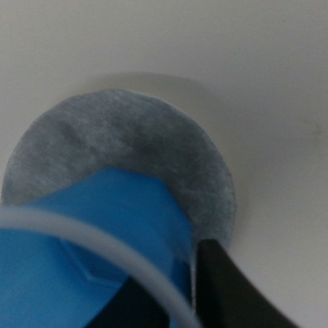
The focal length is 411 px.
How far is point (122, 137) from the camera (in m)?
0.160
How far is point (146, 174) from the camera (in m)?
0.159
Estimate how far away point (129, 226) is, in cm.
15.0
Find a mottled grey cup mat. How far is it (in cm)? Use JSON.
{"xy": [142, 137], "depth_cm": 15.8}
